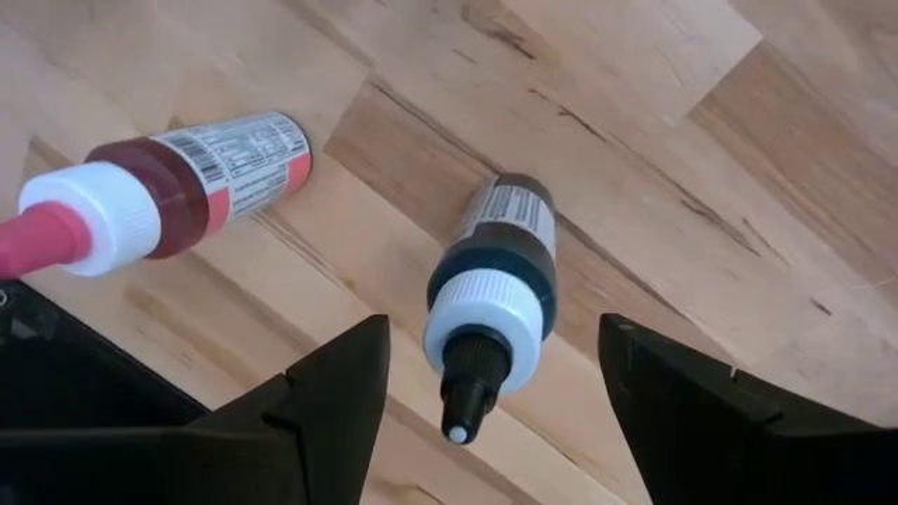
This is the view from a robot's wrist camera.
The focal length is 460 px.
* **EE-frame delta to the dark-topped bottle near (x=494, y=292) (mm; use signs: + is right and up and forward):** [-2, 11, -1]
